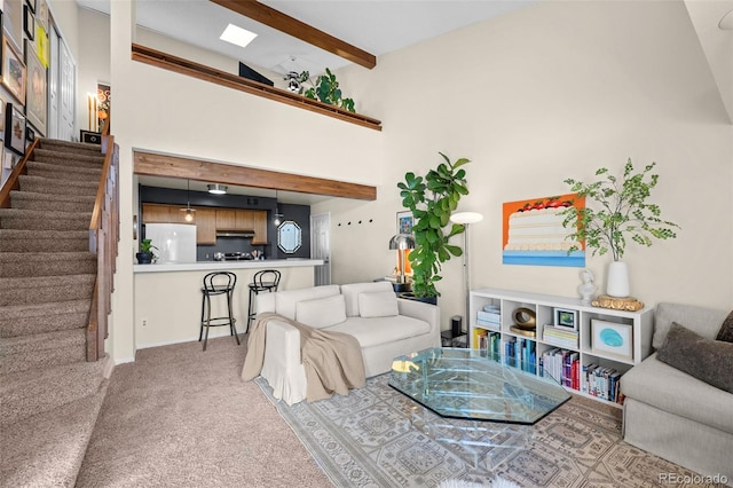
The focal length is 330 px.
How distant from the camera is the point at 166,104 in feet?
12.6

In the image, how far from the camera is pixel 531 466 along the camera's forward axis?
1971 mm

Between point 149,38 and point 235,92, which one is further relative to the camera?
point 149,38

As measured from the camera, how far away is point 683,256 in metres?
2.78

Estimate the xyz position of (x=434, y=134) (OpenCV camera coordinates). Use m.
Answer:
(0.98, -1.58, 4.82)

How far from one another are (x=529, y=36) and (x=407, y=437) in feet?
13.9

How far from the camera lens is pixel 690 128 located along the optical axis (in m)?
2.74

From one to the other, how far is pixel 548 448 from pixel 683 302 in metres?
1.78

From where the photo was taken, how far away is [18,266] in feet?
9.51

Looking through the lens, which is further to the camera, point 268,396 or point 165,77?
point 165,77

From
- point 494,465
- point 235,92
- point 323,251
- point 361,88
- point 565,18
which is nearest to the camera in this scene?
point 494,465

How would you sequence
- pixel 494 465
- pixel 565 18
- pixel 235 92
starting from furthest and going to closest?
pixel 235 92
pixel 565 18
pixel 494 465

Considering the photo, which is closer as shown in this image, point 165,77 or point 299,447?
point 299,447

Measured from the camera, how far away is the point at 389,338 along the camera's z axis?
3.35 metres

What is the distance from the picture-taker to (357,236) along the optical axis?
6273 mm

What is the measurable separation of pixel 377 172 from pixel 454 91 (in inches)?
67.6

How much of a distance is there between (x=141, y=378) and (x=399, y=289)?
313 centimetres

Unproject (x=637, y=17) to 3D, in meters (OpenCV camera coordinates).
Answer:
(2.41, -2.01, 2.97)

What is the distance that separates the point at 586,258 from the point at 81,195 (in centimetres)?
559

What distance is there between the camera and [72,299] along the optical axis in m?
2.80

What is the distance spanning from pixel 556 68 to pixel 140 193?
6818mm

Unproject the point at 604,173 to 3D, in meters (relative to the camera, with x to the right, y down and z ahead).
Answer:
(2.25, -0.67, 3.16)

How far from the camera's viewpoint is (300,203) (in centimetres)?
808
